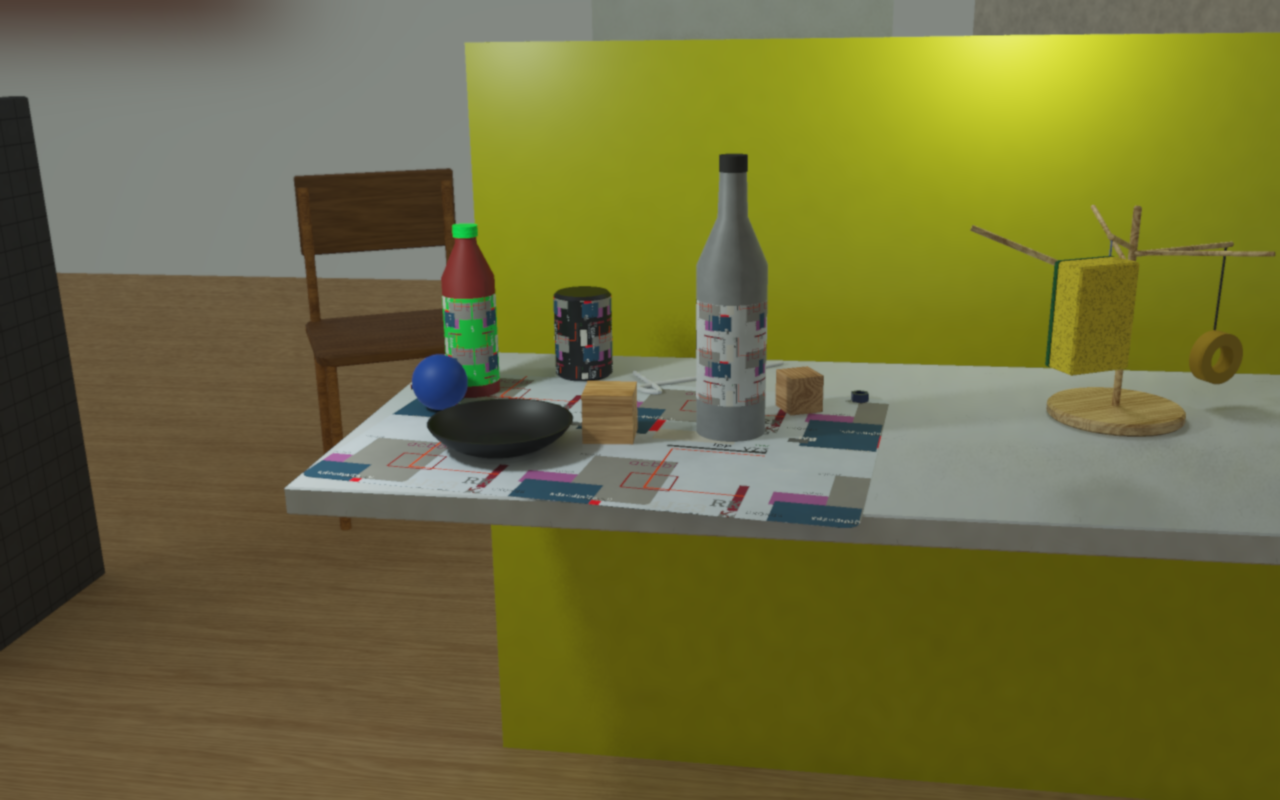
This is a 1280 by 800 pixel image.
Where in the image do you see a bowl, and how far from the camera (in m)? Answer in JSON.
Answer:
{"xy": [500, 426], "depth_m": 1.304}

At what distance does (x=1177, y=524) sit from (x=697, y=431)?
0.491 metres

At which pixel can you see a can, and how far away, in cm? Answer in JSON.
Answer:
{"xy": [583, 333], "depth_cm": 147.0}

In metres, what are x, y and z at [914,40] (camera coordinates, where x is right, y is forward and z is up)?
(0.378, 1.614, 0.495)

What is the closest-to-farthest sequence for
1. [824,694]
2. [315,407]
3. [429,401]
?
[429,401], [824,694], [315,407]

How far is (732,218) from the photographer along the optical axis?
3.988 feet

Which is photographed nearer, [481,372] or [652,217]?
[481,372]

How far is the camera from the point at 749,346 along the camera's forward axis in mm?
1237

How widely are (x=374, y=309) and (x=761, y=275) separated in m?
4.398

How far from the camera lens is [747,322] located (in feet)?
4.031

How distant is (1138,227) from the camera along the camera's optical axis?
126.4cm

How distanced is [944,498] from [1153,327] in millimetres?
753

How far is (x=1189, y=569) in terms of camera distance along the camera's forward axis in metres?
1.776

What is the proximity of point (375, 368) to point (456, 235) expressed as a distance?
123.78 inches

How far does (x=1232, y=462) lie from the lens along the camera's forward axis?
1187 millimetres

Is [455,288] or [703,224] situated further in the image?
[703,224]

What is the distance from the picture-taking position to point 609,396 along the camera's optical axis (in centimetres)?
124.7

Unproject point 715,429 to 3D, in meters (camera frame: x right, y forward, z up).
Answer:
(0.082, 1.266, -0.032)

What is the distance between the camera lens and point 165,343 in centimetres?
484.3
